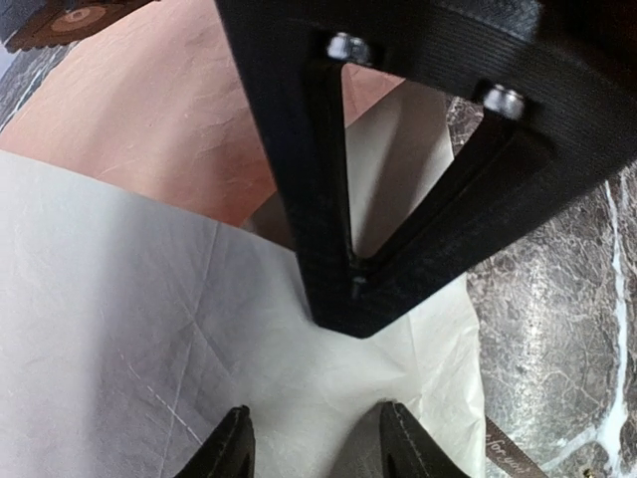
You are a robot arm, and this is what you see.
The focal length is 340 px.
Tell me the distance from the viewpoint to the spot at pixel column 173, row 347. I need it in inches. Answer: Around 4.3 inches.
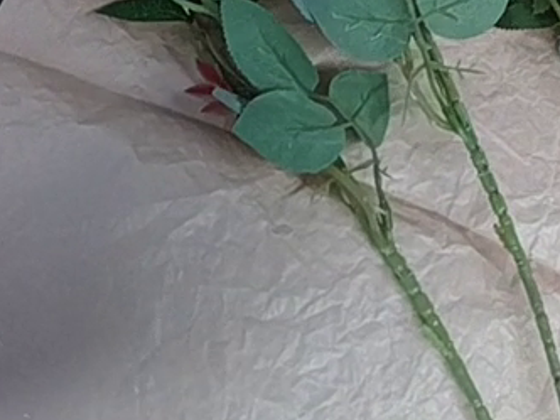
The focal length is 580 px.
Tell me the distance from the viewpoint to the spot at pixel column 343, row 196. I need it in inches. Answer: Around 9.0 inches.
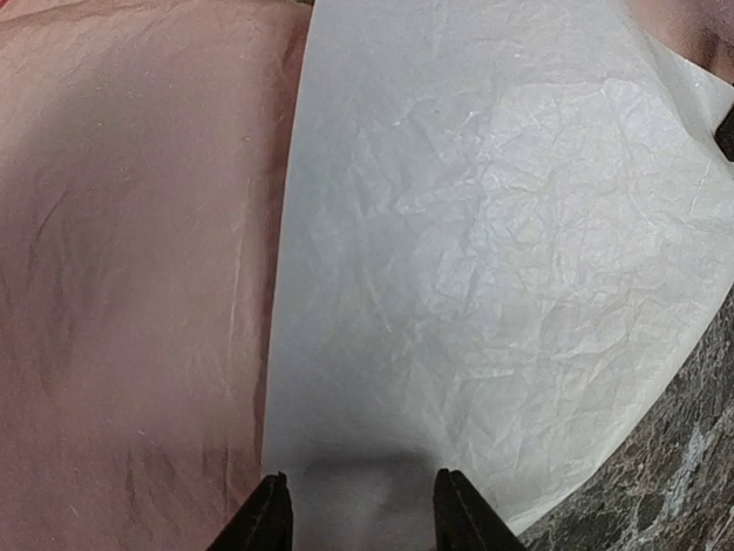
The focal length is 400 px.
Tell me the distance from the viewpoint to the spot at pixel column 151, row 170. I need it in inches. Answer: Around 4.2 inches.
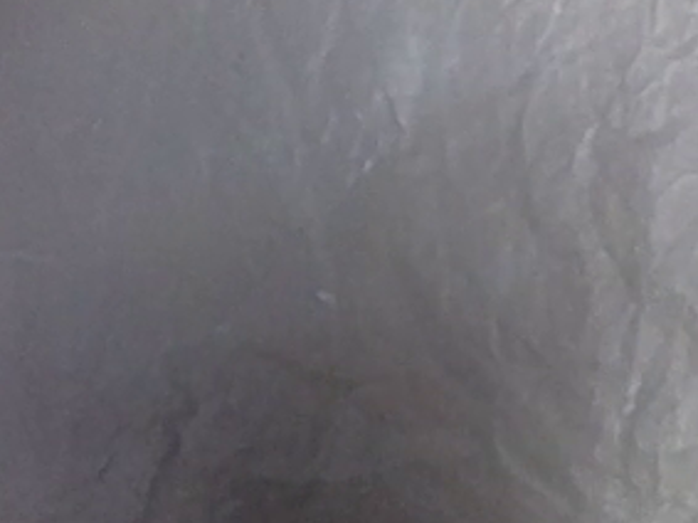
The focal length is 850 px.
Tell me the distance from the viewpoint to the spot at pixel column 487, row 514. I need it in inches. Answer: Around 3.7 inches.
